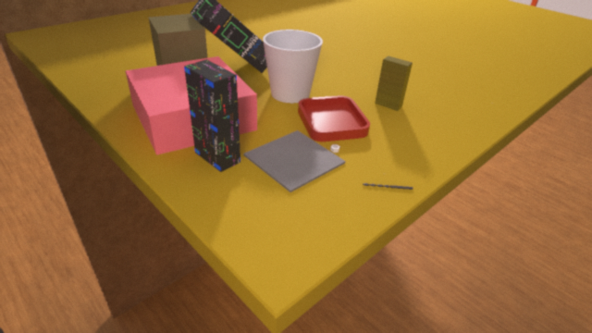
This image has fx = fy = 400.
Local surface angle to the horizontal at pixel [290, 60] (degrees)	81
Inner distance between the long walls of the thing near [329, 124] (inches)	2.9
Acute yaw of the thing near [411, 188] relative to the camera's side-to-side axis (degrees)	4
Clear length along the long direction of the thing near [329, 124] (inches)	3.3
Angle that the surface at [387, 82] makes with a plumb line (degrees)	0
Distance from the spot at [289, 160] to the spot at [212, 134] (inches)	3.8
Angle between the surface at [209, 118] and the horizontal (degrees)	90
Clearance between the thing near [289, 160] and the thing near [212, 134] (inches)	0.4
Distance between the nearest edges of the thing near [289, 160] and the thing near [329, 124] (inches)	0.2
